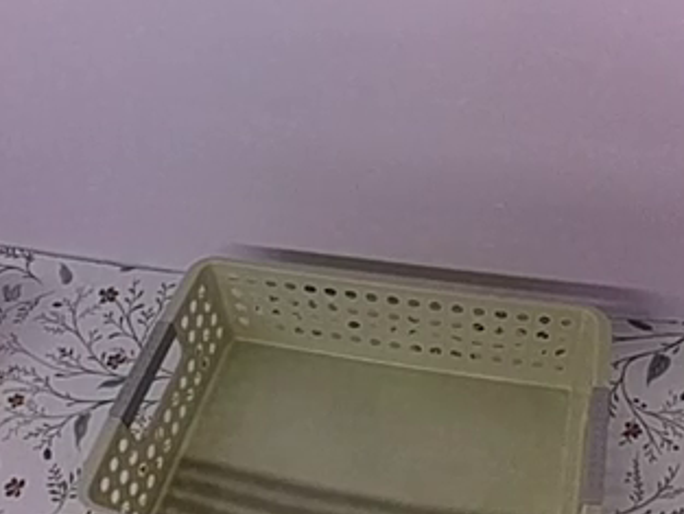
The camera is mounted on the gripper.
[request] Estimate, in the real 3D scene, the distance from point (x=645, y=265) to point (x=226, y=27). A rough figure will do.
[reply] 0.34 metres.
[request] Estimate, in the real 3D scene, the distance from point (x=661, y=40) to point (x=90, y=263). A rough figure will do.
[reply] 0.51 metres.
[request] Estimate, in the real 3D scene, the distance from point (x=156, y=60) to point (x=547, y=36). A rough figure will do.
[reply] 0.26 metres.
[request] If I'm looking through this camera, how far away is point (x=156, y=60)? A rough figure will do.
[reply] 0.49 metres.
